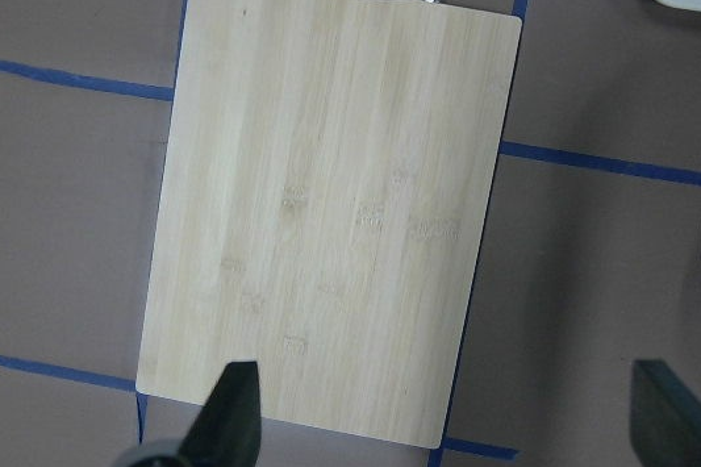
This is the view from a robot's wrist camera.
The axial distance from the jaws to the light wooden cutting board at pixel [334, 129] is 30.0 centimeters.
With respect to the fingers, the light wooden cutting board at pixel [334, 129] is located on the left.
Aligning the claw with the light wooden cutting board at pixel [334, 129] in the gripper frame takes 5.8 centimeters to the left and 4.5 centimeters up.
